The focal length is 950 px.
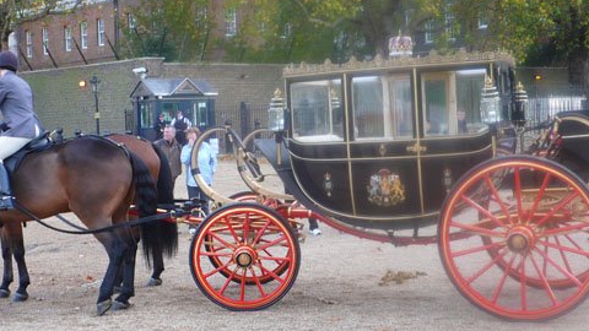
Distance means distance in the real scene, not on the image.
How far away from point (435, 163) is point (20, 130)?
3760 mm

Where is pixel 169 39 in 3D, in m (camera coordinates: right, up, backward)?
(-5.44, 5.50, -41.67)

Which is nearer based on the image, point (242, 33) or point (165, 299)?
point (165, 299)

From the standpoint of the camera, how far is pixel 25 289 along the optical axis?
938cm

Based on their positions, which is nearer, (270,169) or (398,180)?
(398,180)

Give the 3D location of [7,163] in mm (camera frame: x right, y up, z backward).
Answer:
(-2626, 17, -8767)

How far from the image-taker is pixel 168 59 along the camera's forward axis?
136 ft

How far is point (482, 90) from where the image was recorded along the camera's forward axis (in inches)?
308

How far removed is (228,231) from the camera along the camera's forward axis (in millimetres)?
8749

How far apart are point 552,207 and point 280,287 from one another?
95.0 inches

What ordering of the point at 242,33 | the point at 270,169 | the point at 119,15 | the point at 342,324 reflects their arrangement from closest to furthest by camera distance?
the point at 342,324, the point at 270,169, the point at 242,33, the point at 119,15

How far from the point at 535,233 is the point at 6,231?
17.1ft

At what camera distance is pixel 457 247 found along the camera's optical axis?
11349 millimetres

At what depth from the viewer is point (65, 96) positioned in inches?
1624

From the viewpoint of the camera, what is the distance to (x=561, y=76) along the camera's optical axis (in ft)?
149

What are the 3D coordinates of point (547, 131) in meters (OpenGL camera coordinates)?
(2.15, 0.29, -8.08)

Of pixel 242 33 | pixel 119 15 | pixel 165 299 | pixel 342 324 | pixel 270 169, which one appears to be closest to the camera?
pixel 342 324

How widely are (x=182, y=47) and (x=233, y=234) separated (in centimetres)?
3408

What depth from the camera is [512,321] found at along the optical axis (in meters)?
7.38

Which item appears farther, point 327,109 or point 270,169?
point 270,169

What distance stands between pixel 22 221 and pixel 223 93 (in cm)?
2965

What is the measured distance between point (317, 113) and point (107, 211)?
210 cm

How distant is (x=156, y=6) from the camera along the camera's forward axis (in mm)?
41560
